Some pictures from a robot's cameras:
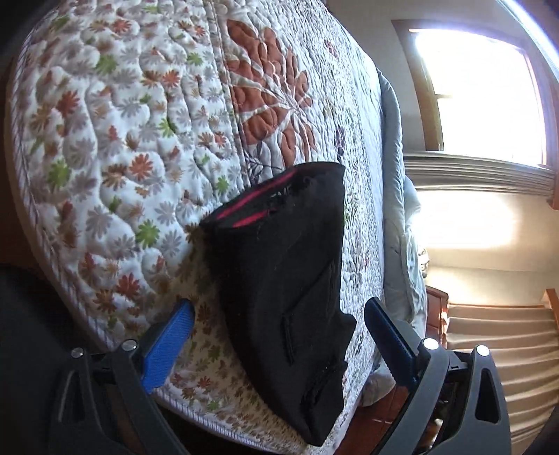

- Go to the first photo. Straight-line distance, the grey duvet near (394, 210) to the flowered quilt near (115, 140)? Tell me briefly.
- Just about 1155 mm.
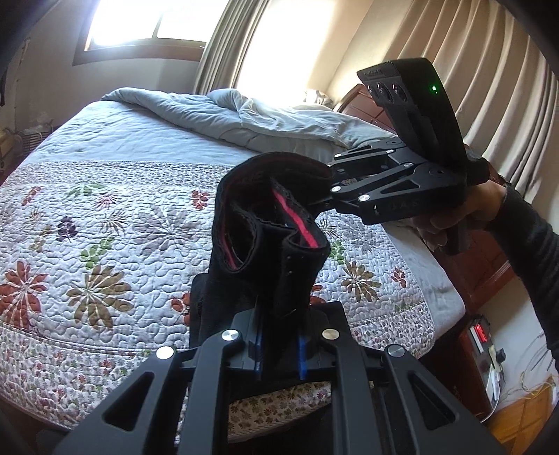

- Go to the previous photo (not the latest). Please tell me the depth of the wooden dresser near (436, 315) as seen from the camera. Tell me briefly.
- About 1435 mm from the camera.
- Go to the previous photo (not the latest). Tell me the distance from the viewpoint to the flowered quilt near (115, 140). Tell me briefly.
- I'd estimate 75 mm.
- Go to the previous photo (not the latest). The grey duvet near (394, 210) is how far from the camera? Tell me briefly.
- The grey duvet near (394, 210) sits about 1001 mm away.
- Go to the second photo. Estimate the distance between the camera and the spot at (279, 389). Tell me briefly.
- Approximately 291 mm.
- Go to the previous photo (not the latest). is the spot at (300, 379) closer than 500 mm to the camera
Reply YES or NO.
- YES
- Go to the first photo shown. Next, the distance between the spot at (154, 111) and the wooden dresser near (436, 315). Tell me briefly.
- It comes to 2129 mm.
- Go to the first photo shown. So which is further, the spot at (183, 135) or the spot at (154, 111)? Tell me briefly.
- Looks like the spot at (183, 135).
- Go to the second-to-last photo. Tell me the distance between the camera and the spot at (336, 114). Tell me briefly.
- Approximately 346 mm.
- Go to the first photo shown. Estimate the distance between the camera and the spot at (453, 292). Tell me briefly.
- It's about 1637 mm away.
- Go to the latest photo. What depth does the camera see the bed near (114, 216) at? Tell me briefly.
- Approximately 409 mm.
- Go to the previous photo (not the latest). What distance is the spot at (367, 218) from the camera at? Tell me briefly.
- About 646 mm from the camera.
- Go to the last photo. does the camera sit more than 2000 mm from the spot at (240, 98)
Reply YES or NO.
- NO
